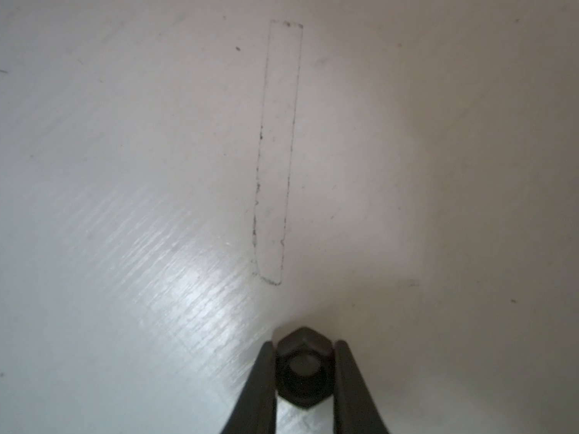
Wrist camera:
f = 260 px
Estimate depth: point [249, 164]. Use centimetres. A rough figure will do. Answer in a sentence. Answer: From where the picture was taken, point [249, 164] is about 9 centimetres away.
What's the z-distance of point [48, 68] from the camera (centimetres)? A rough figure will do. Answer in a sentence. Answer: The estimated depth of point [48, 68] from the camera is 10 centimetres.
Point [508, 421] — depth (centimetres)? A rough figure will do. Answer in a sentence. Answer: Along the camera's viewing axis, point [508, 421] is 10 centimetres out.
